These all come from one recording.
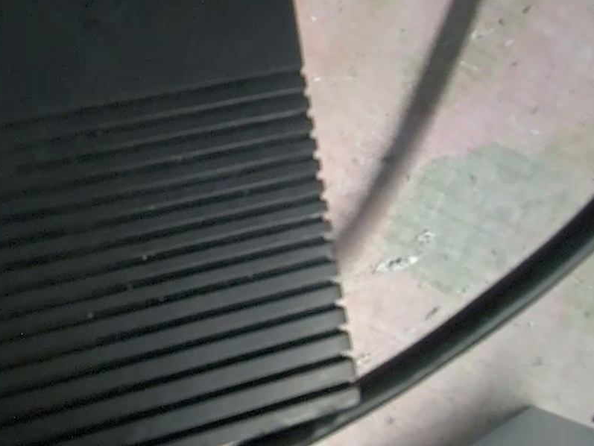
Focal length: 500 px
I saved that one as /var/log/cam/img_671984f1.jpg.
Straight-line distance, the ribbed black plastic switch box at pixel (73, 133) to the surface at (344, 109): 6.8 centimetres.
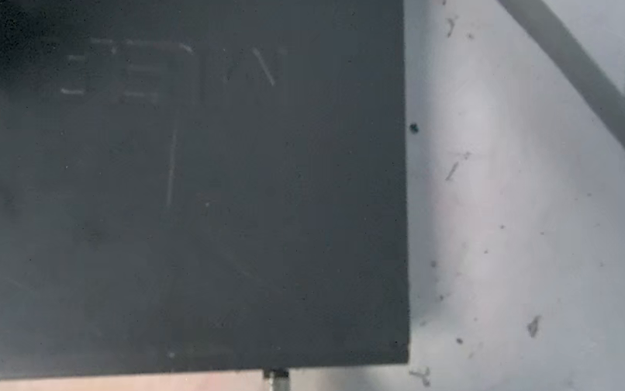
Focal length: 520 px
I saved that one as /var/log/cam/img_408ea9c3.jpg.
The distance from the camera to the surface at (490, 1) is 14.5 centimetres.
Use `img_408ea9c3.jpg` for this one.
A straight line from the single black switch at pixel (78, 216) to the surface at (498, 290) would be 10.3 centimetres long.
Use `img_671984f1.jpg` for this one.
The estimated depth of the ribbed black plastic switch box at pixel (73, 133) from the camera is 7.2 centimetres.
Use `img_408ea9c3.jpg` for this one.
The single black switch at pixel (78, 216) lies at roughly 9.6 centimetres from the camera.
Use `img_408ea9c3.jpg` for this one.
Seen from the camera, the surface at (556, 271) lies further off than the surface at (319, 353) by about 4.0 centimetres.
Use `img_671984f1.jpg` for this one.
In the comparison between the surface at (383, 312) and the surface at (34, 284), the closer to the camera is the surface at (34, 284).
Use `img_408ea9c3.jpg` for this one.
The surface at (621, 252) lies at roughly 14.8 centimetres from the camera.
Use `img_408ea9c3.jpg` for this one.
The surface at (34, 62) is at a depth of 9.9 centimetres.
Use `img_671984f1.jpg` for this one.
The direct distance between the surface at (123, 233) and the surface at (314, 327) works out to 3.4 centimetres.
